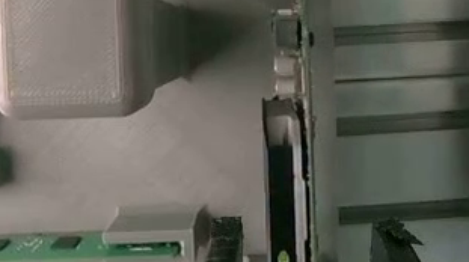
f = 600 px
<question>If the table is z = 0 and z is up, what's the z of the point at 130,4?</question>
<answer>5.6 in</answer>
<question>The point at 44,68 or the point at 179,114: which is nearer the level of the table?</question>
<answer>The point at 179,114</answer>
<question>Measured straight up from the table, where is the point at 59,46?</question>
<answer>5.6 in</answer>
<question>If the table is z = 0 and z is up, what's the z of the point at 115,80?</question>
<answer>5.6 in</answer>
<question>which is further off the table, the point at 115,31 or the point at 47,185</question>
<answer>The point at 115,31</answer>
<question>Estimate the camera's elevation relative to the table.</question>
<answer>10.1 in</answer>
